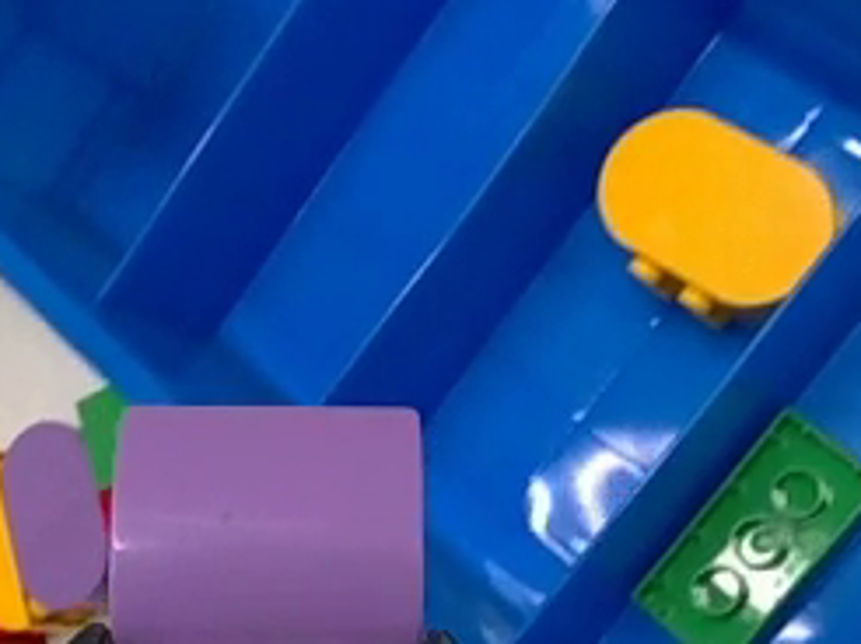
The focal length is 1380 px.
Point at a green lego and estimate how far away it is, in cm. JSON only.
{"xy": [796, 491], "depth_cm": 34.8}
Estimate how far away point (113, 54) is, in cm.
45.9
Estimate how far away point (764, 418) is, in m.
0.35
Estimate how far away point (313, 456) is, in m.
0.14
